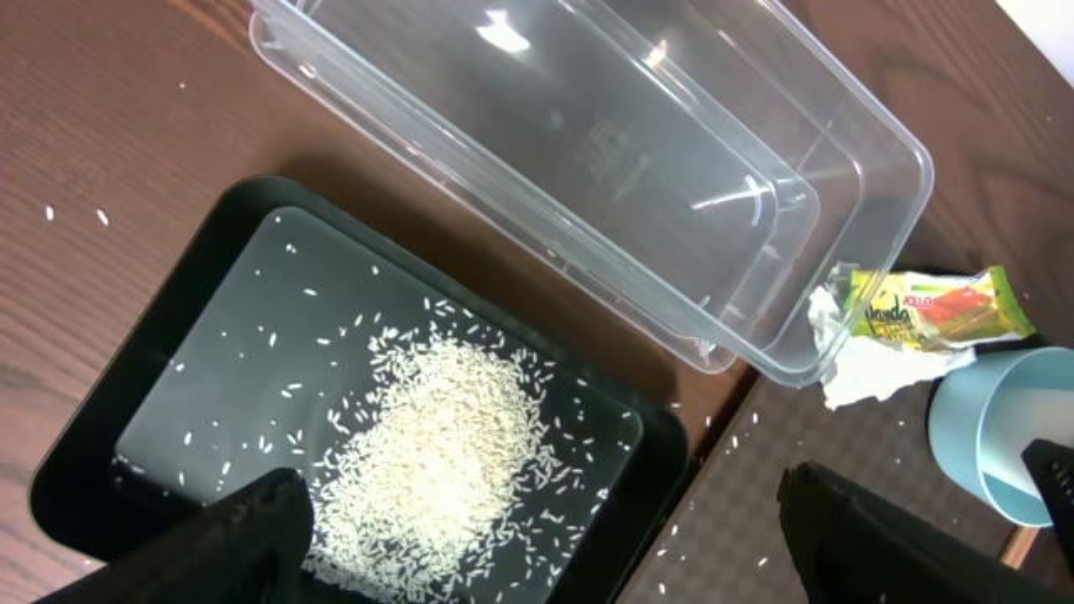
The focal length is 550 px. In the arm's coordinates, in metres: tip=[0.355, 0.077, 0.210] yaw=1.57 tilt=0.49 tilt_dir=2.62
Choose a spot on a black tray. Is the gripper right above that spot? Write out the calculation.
Black tray: at (103, 509)
Where the gripper would land: (437, 350)
Gap right in the image ≈ -0.159 m
Gap up in the image ≈ -0.073 m
Image right, in the arm's axes = (cos(yaw), sin(yaw)) = (cos(1.57), sin(1.57)) = (0.001, 1.000)
Image up, in the arm's axes = (-sin(yaw), cos(yaw)) = (-1.000, 0.001)
Move = gap right × image right + gap up × image up = -0.159 × (0.001, 1.000) + (-0.073) × (-1.000, 0.001) = (0.073, -0.159) m
Target = tip + move = (0.355, 0.077) + (0.073, -0.159) = (0.428, -0.082) m
Length of the move = √(0.073² + (-0.159)²) = 0.175 m
Lined up (within 0.02 m)? 0.175 ≥ 0.02, so no
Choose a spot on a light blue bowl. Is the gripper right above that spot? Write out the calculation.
Light blue bowl: at (1004, 374)
Where the gripper would land: (437, 350)
Gap right in the image ≈ 0.352 m
Gap up in the image ≈ -0.018 m
Image right, in the arm's axes = (cos(yaw), sin(yaw)) = (cos(1.57), sin(1.57)) = (0.001, 1.000)
Image up, in the arm's axes = (-sin(yaw), cos(yaw)) = (-1.000, 0.001)
Move = gap right × image right + gap up × image up = 0.352 × (0.001, 1.000) + (-0.018) × (-1.000, 0.001) = (0.018, 0.352) m
Target = tip + move = (0.355, 0.077) + (0.018, 0.352) = (0.373, 0.429) m
Length of the move = √(0.018² + 0.352²) = 0.352 m
Lined up (within 0.02 m)? 0.352 ≥ 0.02, so no
